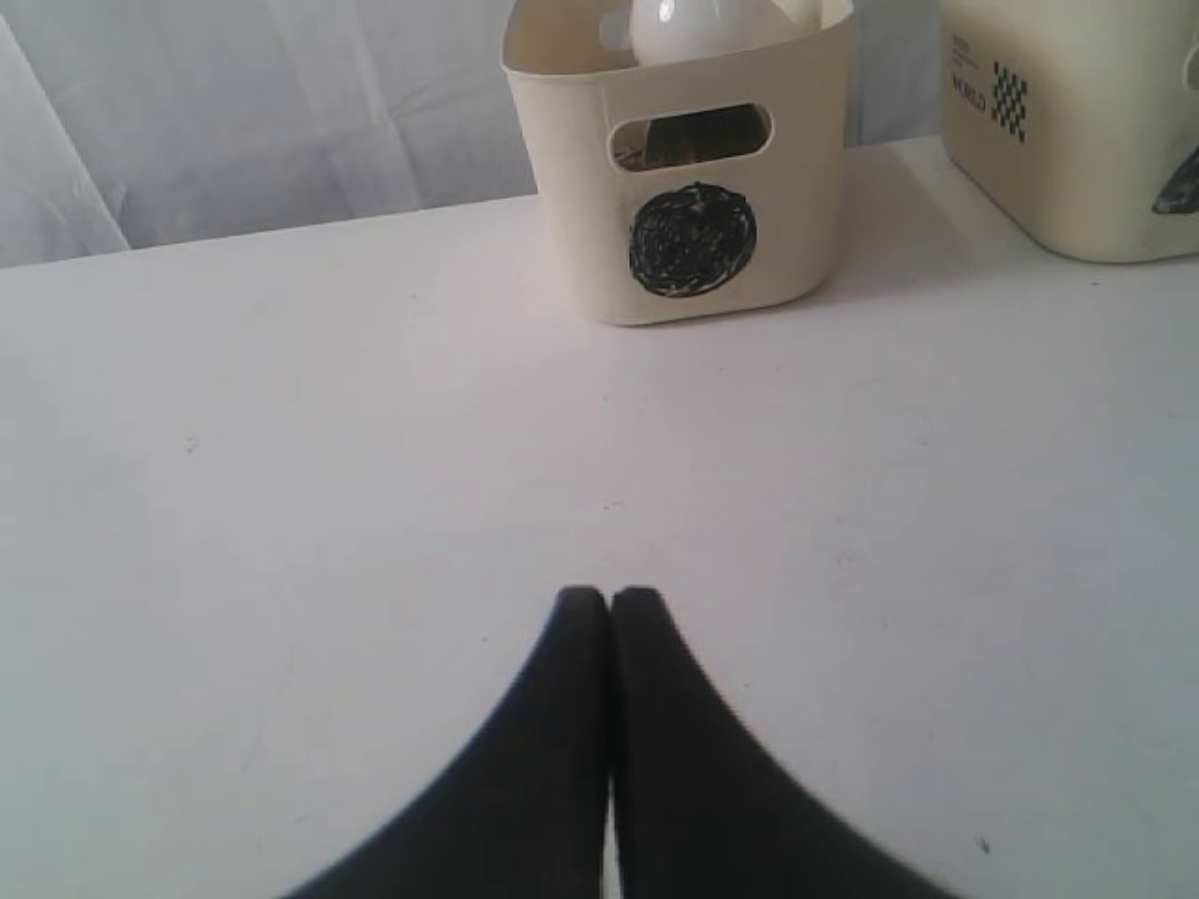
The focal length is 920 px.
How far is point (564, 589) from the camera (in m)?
0.356
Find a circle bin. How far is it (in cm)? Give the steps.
Pixel: (714, 220)
Opposite edges: (532, 162), (843, 162)
Size in pixels = 843 - 532 = 311 px
True size ≈ 15.9 cm
Distance = focal length × true size / size in pixels = 920 × 15.9 / 311 = 47.0 cm
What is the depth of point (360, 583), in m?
0.377
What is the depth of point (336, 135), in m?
0.751
